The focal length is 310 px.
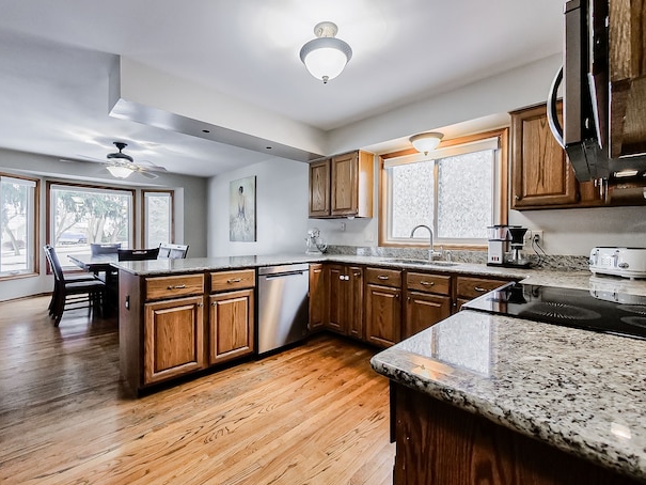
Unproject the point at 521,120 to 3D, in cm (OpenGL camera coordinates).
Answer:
(147, 91, -230)

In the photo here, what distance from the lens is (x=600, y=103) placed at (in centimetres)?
54

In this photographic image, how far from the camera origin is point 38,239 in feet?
17.5

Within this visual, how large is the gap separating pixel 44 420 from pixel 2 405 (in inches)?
17.1

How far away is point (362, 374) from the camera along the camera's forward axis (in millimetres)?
2510

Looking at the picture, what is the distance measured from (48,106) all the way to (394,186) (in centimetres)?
364

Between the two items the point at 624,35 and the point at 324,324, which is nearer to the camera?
the point at 624,35

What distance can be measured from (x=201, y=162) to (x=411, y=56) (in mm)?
4150

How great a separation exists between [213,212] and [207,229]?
0.44 m

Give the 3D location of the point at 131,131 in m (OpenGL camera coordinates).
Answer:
(-2.32, 1.34, -3.69)

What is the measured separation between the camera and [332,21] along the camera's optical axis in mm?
1812

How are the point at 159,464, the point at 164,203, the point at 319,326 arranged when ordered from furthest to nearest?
the point at 164,203, the point at 319,326, the point at 159,464

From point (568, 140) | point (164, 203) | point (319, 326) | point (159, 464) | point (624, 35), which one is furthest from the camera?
point (164, 203)

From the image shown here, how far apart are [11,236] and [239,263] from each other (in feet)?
16.4

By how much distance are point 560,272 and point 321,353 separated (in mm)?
2016

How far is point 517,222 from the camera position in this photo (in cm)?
257

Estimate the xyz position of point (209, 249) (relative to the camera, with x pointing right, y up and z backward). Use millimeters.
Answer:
(-2482, -149, -6721)

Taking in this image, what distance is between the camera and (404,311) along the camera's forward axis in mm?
2721

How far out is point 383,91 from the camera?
269cm

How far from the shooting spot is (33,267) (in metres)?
5.35

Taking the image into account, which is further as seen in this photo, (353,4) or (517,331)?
(353,4)

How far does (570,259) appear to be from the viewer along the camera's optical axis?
231 centimetres

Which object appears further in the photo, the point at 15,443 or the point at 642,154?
the point at 15,443
